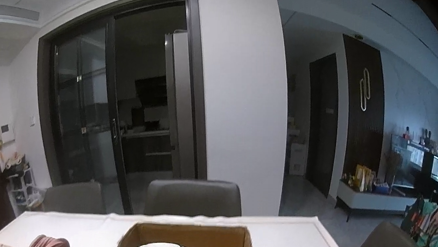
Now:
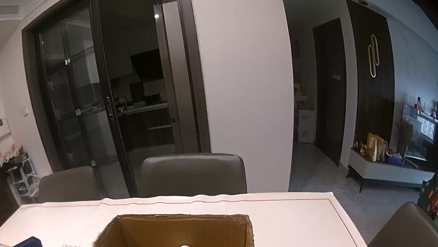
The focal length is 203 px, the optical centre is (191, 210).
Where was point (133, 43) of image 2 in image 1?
[139, 68]
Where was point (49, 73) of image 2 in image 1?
[60, 87]
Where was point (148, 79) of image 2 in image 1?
[150, 105]
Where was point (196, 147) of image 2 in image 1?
[193, 174]
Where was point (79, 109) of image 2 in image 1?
[85, 127]
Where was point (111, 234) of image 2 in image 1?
[131, 237]
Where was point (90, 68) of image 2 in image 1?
[97, 88]
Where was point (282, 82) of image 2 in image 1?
[277, 117]
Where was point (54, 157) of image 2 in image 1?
[55, 171]
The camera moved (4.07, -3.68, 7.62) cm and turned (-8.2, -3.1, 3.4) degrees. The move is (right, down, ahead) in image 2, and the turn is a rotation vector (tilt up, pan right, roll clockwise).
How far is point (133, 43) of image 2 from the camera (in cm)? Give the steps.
In image 1: (139, 68)
Lens distortion: too large to triangulate
Depth by eye ≈ 244.4 cm
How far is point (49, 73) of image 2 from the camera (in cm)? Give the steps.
In image 1: (60, 87)
Lens distortion: too large to triangulate
Depth by eye ≈ 117.4 cm
